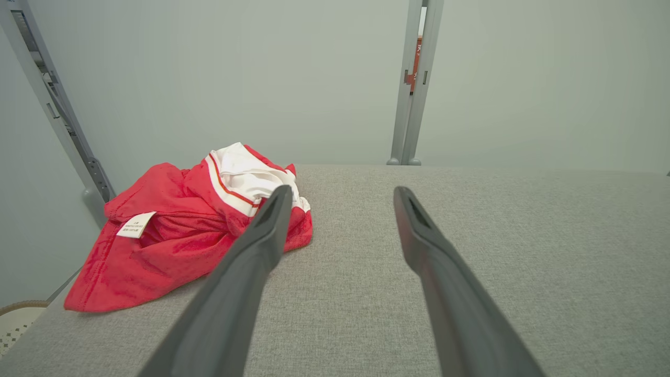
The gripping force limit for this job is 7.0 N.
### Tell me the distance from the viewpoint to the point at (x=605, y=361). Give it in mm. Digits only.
197

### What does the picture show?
Two dark gripper fingers reach over a grey surface with a crumpled red and white garment on the left and pale panels behind.

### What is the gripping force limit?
The gripping force limit is 7.0 N.

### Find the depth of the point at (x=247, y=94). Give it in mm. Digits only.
706

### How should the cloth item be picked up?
Pinch a raised fold gently between the jaws and lift slowly so the fabric doesn't slip or snag.

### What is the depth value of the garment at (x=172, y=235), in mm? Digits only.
261

